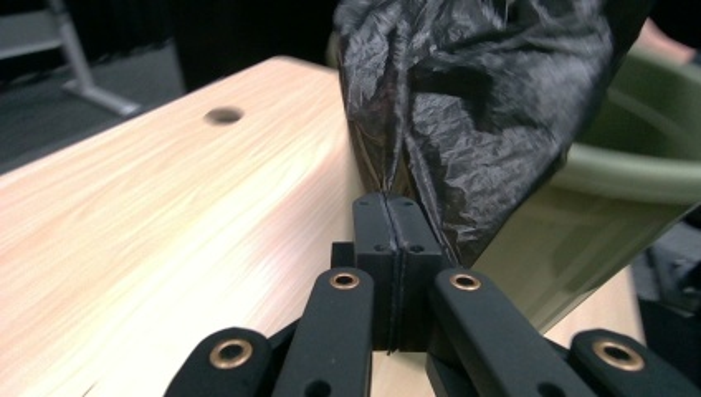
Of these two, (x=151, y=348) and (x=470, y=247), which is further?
(x=151, y=348)

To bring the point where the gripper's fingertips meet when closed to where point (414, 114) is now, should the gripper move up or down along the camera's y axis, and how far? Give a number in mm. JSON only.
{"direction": "up", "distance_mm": 40}

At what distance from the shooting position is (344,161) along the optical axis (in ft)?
1.47

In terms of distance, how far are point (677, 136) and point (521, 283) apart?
0.429 ft

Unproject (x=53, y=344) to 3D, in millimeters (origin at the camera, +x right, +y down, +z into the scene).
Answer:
(-203, 100, 243)

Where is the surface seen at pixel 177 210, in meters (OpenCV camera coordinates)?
(-0.171, 0.012, 0.354)

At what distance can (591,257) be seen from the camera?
0.17 meters

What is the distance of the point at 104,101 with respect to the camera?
1722mm

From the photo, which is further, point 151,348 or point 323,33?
point 323,33

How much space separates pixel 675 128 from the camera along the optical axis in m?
0.21

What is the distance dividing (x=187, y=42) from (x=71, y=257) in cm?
146.1

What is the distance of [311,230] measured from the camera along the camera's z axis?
1.154ft

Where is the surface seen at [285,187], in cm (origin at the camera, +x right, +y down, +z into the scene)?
(-7.2, -1.2, 39.8)

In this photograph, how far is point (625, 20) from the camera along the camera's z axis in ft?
0.41

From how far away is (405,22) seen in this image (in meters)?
0.16

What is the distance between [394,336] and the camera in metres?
0.08

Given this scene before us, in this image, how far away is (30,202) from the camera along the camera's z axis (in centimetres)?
33.9

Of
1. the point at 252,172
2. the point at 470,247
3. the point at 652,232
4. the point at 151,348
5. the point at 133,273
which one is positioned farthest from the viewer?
the point at 252,172

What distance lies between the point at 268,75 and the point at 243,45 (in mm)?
1186

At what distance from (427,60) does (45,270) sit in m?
0.33

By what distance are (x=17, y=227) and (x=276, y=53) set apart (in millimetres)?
1567

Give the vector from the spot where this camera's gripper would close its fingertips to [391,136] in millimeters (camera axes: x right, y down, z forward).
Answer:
(6, -32, 25)

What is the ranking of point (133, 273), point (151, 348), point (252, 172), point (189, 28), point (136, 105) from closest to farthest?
point (151, 348), point (133, 273), point (252, 172), point (189, 28), point (136, 105)

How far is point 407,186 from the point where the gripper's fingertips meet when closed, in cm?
2.7

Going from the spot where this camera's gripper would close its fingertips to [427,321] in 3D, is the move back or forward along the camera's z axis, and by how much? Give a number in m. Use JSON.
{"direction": "back", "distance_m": 0.032}

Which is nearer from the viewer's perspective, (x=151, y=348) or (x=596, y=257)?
(x=596, y=257)
